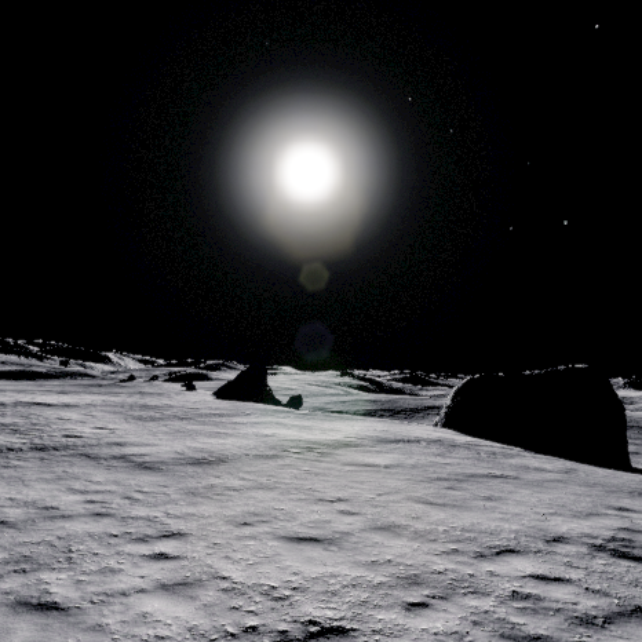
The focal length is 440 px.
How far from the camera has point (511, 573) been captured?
6.82 m

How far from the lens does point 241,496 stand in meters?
10.9

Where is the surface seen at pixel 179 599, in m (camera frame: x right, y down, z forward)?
(-1.79, 3.54, 5.67)

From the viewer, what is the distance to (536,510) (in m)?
10.5

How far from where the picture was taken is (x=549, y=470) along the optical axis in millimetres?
15993

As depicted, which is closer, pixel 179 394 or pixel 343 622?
pixel 343 622

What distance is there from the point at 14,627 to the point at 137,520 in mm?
4031

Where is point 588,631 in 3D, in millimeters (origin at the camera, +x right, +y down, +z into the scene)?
(3083, 3593, 5269)

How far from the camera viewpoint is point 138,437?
20720 millimetres

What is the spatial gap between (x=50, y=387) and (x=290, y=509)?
6249 centimetres

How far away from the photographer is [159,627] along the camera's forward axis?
5019mm

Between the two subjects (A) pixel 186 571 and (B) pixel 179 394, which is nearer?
(A) pixel 186 571

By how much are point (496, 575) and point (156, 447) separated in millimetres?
14868

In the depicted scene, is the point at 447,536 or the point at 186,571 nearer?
the point at 186,571

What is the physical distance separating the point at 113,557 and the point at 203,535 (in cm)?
160

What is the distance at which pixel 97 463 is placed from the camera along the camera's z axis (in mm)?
14630

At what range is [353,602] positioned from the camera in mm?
5755

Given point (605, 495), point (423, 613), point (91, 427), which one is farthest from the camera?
point (91, 427)

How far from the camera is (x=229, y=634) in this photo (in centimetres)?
493

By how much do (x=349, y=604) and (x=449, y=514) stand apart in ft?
16.0

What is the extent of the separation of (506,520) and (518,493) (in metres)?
2.91

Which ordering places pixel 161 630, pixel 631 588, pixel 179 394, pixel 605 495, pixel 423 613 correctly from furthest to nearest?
pixel 179 394
pixel 605 495
pixel 631 588
pixel 423 613
pixel 161 630

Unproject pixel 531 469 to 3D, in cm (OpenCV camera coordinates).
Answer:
(749, 532, 1608)
